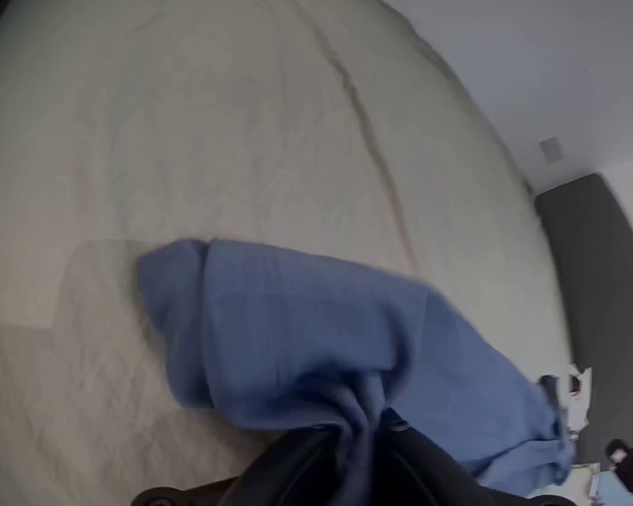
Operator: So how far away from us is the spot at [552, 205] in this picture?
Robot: 1087 millimeters
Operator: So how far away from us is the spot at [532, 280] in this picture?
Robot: 420 millimeters
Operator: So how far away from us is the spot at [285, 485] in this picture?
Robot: 49 millimeters
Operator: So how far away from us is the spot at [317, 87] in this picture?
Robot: 183 millimeters
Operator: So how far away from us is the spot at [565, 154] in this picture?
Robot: 922 millimeters
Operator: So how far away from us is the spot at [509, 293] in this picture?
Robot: 286 millimeters
